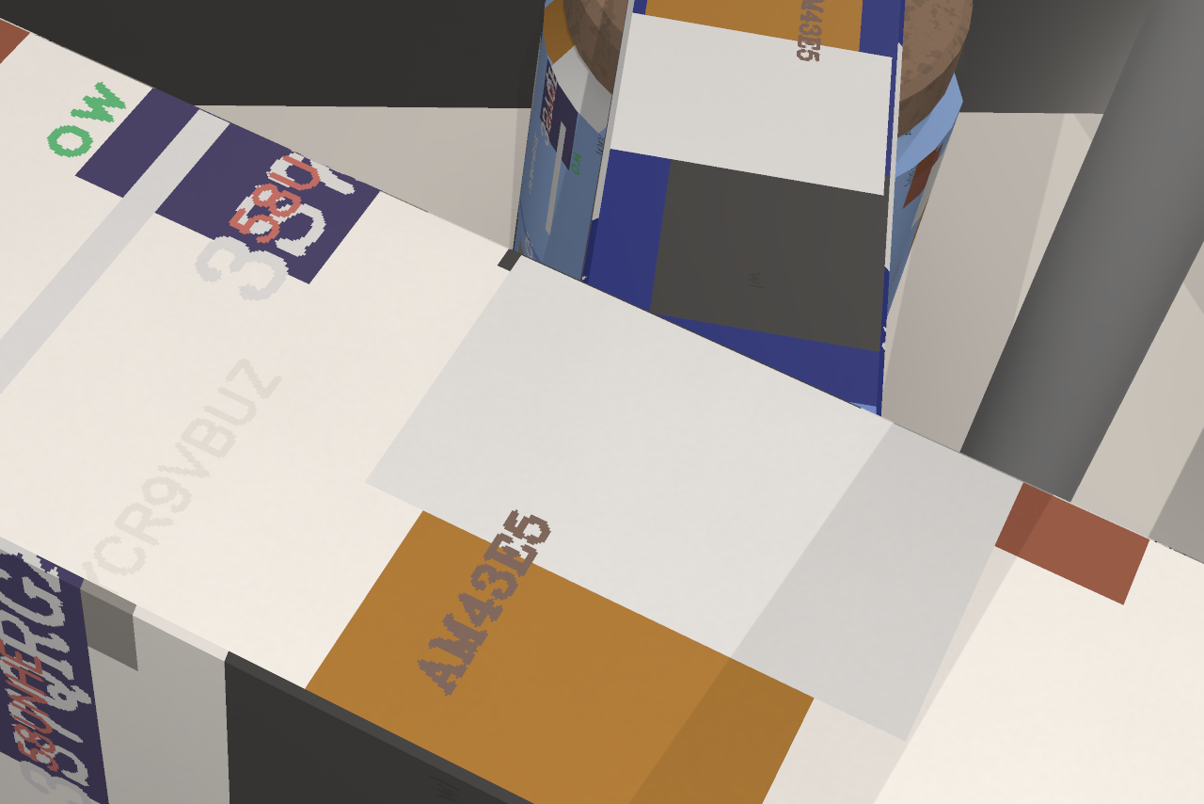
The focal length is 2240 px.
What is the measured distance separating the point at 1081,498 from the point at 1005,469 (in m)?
0.186

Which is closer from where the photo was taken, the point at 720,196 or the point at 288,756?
the point at 288,756

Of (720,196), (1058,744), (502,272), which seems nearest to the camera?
(1058,744)

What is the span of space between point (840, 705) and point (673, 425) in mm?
36

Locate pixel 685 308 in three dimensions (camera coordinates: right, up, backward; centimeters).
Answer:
(1.0, 1.2, -27.9)

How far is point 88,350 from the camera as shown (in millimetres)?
234

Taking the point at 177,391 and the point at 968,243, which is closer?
the point at 177,391

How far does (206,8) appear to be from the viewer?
1.790ft

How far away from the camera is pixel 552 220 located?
44.5cm

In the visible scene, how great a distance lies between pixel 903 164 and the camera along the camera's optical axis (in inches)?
16.40

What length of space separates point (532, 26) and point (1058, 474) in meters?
0.279

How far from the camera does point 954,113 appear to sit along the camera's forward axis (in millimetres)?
427

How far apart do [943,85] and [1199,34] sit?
0.173 metres

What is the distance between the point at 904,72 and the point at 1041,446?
12.1cm

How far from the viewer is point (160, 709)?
0.753ft

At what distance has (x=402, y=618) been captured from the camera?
21.9 cm

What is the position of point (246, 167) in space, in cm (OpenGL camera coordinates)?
(-4.0, 2.6, -25.1)

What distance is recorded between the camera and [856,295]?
28.3 centimetres

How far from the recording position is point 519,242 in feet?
1.545

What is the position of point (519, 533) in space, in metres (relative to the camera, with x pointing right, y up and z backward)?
(-0.008, -0.013, -0.226)

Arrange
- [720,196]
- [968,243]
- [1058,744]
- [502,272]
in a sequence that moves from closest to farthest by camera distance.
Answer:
[1058,744], [502,272], [720,196], [968,243]
